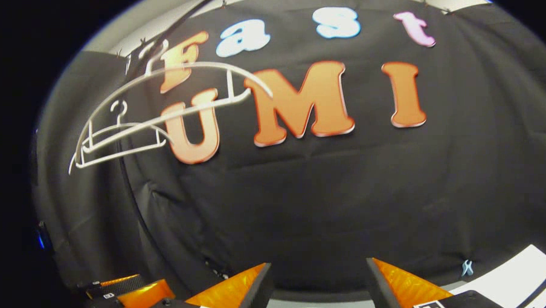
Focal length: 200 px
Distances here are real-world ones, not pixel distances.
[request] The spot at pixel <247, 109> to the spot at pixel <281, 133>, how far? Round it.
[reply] 18 centimetres
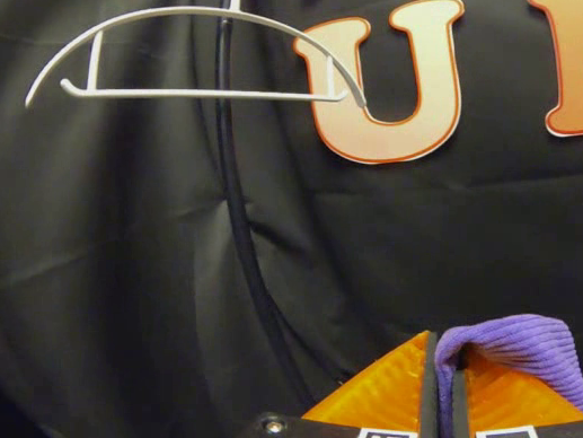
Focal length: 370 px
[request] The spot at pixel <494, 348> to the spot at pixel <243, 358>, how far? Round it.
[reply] 70 centimetres
